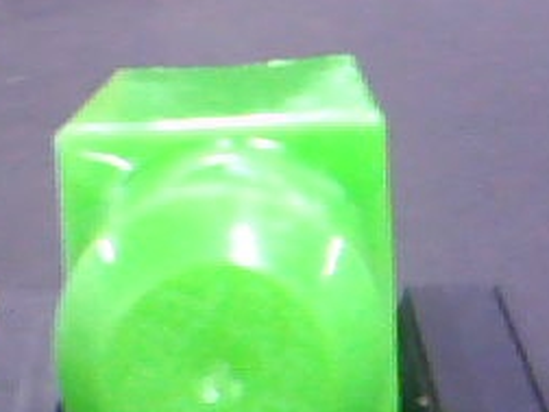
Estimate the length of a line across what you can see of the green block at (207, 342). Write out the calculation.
Real size ≈ 3.1 cm
Opposite edges: (55, 347), (397, 337)
Size in the image = sqrt((397 - 55)^2 + (347 - 337)^2) = 342 px
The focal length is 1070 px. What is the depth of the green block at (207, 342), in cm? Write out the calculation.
Depth = focal length * real size / size in the image = 1070 * 3.1 / 342 = 9.7 cm
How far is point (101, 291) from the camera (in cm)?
9.6
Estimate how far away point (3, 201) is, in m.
0.689
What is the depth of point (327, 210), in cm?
10.1
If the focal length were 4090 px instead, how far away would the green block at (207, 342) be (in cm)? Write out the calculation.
Depth = focal length * real size / size in the image = 4090 * 3.1 / 342 = 37.1 cm
